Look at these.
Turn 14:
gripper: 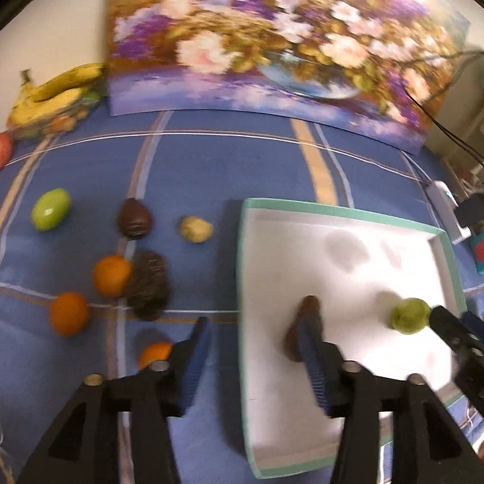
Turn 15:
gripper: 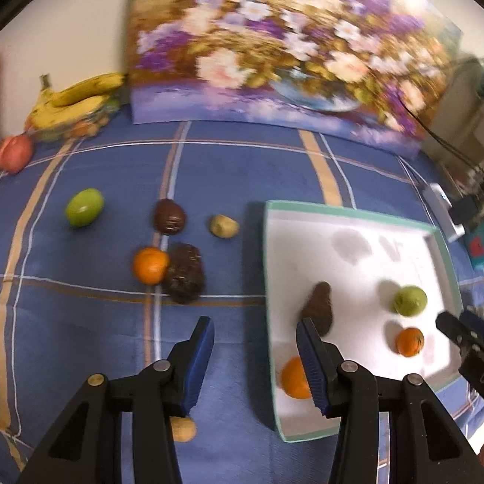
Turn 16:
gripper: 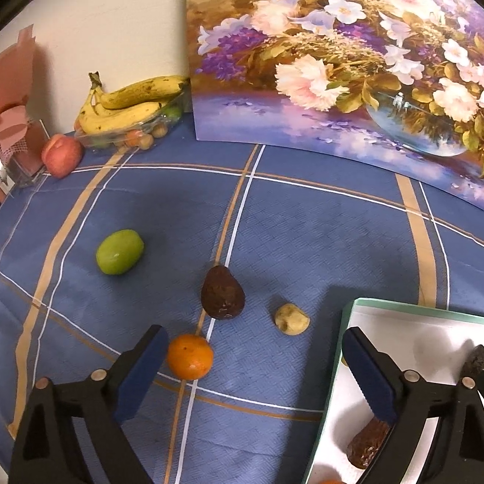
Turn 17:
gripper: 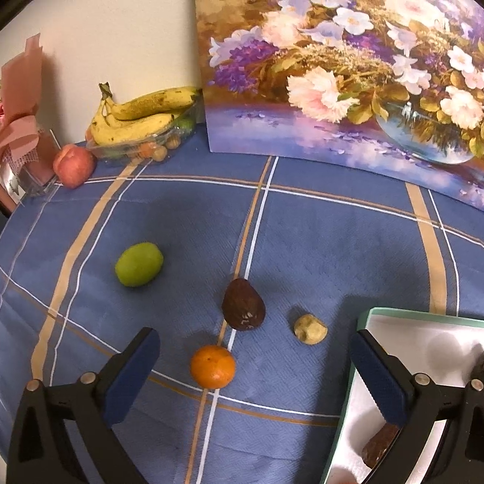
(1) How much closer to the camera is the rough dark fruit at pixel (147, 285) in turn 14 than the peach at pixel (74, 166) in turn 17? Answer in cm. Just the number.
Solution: 12.5
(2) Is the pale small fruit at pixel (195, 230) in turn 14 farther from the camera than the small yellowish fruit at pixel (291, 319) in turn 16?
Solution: Yes.
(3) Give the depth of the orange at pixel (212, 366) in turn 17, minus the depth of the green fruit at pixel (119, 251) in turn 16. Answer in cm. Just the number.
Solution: -3.1
